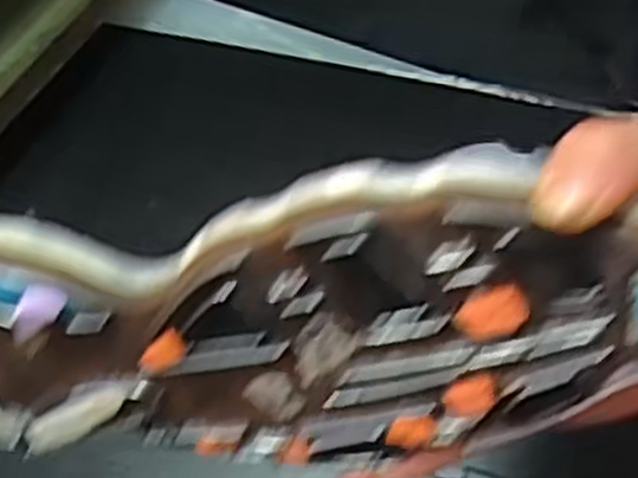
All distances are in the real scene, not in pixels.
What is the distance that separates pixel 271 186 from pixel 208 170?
38 mm

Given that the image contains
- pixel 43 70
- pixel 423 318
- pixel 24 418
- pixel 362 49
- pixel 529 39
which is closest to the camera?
pixel 423 318

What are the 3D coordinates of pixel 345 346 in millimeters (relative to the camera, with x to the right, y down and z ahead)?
(7, 32, 285)

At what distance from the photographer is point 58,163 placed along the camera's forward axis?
0.551 meters

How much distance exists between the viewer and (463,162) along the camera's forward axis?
26.5 centimetres

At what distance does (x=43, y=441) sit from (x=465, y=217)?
0.160 m

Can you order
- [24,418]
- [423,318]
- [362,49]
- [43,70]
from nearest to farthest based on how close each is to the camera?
[423,318] < [24,418] < [43,70] < [362,49]

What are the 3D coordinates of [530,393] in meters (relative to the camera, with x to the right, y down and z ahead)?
(0.062, 0.046, 0.289)

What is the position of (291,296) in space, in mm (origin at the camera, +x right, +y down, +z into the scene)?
(-8, 16, 269)

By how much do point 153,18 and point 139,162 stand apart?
5.13 inches

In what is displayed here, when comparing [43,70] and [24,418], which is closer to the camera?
[24,418]

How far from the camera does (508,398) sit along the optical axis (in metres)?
0.291

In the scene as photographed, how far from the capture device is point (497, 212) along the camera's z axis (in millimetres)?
252

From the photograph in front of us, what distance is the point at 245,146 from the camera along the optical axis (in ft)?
1.844

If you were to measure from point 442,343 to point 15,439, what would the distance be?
5.81 inches

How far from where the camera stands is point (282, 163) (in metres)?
0.556

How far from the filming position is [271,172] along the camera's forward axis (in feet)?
1.814

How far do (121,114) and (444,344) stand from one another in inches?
13.76

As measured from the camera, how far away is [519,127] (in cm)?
57.7

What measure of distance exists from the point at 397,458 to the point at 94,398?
0.331 ft

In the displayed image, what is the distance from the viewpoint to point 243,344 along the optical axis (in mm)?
283

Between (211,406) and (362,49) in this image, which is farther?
(362,49)

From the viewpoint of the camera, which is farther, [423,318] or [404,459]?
[404,459]
